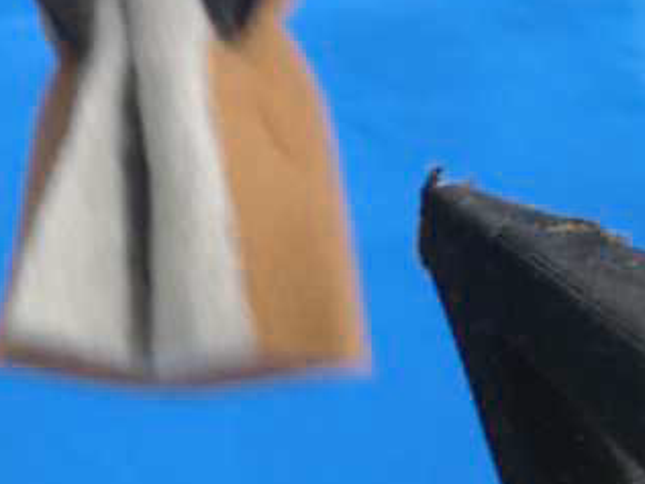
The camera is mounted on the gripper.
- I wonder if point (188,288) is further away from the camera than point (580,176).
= no
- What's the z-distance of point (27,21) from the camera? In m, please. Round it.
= 0.35
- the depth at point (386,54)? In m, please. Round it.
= 0.34
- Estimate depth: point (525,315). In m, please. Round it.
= 0.13
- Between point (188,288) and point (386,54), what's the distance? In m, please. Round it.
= 0.21
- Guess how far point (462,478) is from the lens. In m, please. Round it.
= 0.31
